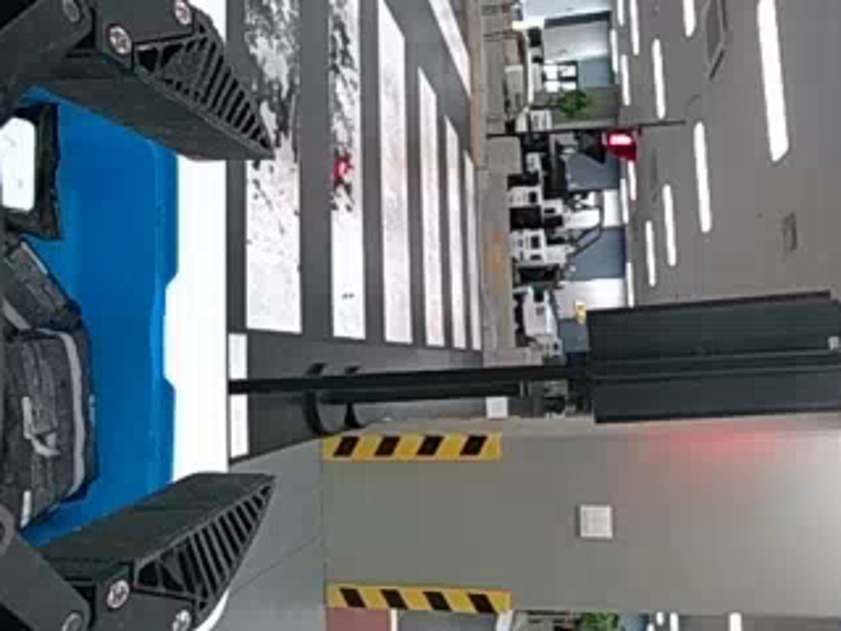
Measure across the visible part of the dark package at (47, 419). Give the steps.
True size ~ 12.3 cm
Edges: (47, 332), (47, 514)
Size in the image = 514 - 332 = 182 px
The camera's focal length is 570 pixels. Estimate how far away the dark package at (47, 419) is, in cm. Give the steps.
Distance from the camera = focal length * true size / size in the image = 570 * 12.3 / 182 = 38.5 cm
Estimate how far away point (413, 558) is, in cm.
243.3
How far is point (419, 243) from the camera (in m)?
4.269
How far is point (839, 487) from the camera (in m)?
2.087
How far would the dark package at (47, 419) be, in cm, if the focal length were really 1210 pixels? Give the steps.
Distance from the camera = focal length * true size / size in the image = 1210 * 12.3 / 182 = 81.8 cm
